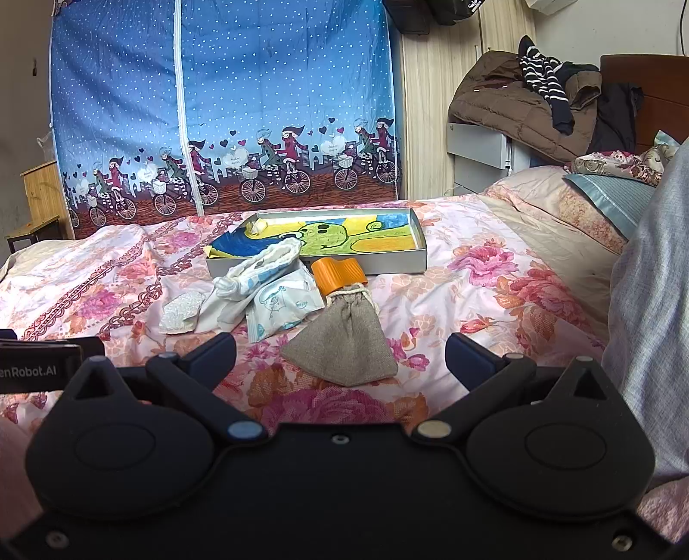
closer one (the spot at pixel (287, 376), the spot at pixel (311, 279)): the spot at pixel (287, 376)
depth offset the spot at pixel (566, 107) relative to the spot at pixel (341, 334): 17 inches
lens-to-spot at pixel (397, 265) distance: 17 inches
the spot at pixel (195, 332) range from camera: 12 inches
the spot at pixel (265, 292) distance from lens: 13 inches
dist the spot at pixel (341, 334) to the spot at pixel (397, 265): 7 inches
